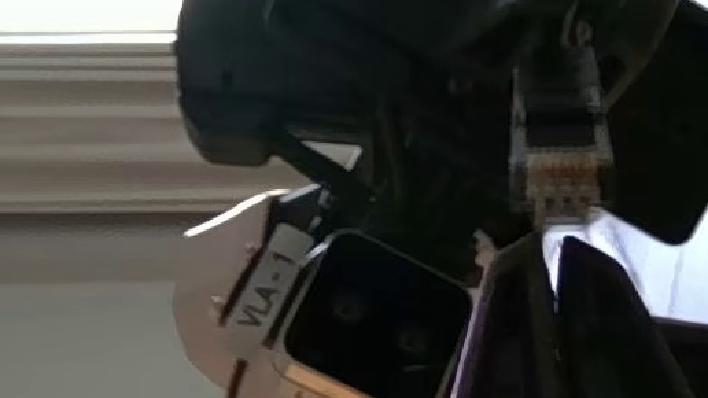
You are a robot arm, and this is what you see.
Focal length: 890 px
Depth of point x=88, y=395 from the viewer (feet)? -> 7.6ft from the camera.
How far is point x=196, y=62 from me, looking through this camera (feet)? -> About 1.0ft.
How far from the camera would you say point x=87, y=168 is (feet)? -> The camera is 8.8ft from point x=87, y=168.
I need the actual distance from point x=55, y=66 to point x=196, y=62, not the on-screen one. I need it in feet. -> Approximately 7.7ft.
